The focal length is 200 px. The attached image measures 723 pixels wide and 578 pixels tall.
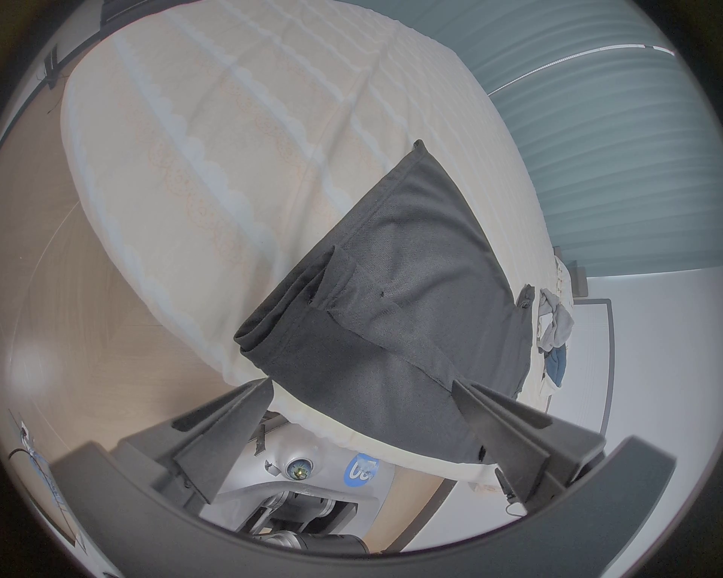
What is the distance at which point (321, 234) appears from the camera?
0.140 meters

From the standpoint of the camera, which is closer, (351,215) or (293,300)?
(293,300)

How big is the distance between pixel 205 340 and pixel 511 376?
0.533 metres

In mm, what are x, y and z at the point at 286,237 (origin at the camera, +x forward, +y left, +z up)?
(125, 49, 35)

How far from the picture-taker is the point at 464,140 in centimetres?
29.9

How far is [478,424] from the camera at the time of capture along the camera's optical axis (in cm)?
6.4

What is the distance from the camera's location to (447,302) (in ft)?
0.680

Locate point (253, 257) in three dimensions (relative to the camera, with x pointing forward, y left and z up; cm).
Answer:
(11.3, 6.7, 2.0)

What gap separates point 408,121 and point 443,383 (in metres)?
0.333

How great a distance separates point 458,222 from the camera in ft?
0.758

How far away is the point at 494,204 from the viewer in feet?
1.103

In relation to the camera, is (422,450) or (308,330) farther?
(422,450)

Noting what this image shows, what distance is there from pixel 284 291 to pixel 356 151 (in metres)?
0.142

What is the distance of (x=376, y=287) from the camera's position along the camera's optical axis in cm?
15.5

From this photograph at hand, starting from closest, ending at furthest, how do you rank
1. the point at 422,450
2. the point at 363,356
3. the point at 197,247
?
the point at 197,247
the point at 363,356
the point at 422,450

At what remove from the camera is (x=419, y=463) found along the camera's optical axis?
0.194 metres

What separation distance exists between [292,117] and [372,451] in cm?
32.4

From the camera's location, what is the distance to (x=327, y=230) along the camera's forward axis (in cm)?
14.3

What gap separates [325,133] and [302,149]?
3.2 cm

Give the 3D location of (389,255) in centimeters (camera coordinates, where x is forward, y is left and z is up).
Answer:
(16.7, -2.6, 2.9)

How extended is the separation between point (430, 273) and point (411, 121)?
0.213m

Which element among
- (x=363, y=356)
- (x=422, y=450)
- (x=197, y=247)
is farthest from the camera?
(x=422, y=450)
